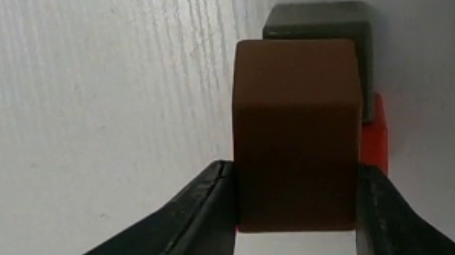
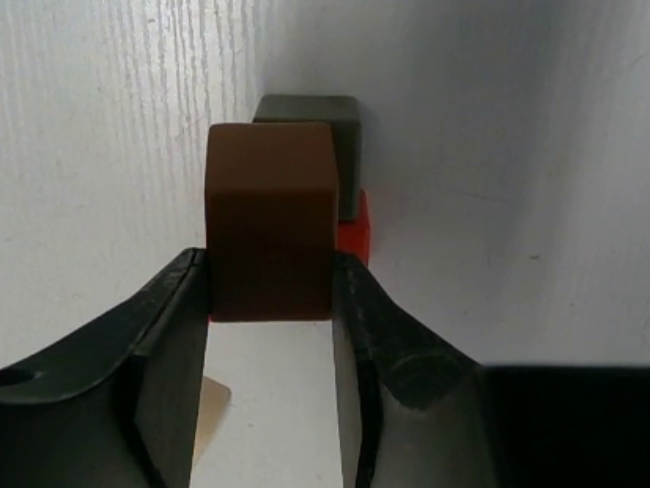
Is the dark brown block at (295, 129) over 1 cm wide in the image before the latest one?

yes

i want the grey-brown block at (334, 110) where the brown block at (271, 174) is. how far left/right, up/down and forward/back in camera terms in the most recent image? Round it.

2 cm left, 2 cm down, 3 cm back

